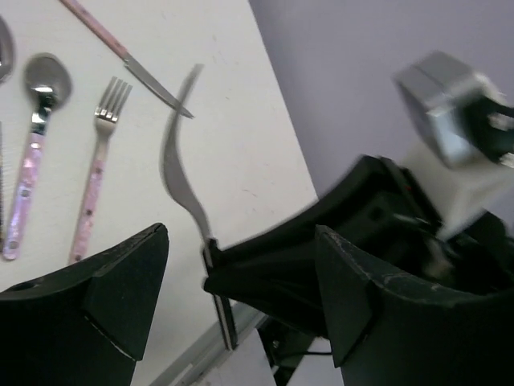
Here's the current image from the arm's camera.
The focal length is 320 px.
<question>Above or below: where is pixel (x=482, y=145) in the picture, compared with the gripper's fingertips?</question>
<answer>above</answer>
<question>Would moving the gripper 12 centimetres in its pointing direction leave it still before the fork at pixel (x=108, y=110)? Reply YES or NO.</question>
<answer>YES</answer>
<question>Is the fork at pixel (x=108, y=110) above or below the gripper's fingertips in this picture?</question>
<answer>above</answer>
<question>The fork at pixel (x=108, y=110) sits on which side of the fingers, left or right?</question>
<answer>left</answer>
